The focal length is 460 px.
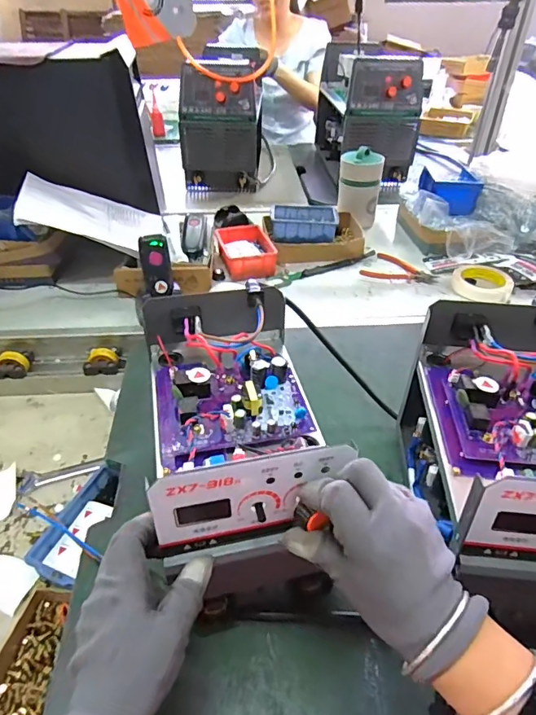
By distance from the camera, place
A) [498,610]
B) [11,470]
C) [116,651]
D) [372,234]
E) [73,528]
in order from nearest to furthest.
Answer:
[116,651], [498,610], [73,528], [11,470], [372,234]

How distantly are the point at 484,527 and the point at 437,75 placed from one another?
2380 mm

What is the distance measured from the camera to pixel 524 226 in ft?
3.046

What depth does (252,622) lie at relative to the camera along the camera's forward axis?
418 millimetres

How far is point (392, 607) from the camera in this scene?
0.263 metres

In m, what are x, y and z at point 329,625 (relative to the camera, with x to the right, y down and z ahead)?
(0.055, 0.241, 0.412)

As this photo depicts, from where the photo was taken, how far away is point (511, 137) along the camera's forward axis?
1.110 metres

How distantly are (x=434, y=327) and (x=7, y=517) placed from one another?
0.576m

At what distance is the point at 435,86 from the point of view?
2.119m

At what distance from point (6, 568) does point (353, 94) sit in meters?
1.229

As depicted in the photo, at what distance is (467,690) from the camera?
0.836ft

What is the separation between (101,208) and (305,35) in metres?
1.270

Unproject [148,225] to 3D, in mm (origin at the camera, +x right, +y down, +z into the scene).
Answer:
(-246, -273, 947)

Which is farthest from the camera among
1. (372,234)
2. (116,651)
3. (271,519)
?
(372,234)

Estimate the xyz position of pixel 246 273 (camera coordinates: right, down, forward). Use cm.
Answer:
(-4.2, -16.3, 88.8)

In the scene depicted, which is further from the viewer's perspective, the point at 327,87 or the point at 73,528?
the point at 327,87

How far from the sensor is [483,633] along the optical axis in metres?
0.268

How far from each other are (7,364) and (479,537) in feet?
2.328

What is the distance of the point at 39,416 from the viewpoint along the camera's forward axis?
0.726 meters

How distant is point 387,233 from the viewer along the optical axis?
1.162 m

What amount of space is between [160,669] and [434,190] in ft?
3.221

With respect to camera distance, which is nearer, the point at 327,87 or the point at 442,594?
the point at 442,594

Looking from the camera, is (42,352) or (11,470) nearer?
(11,470)
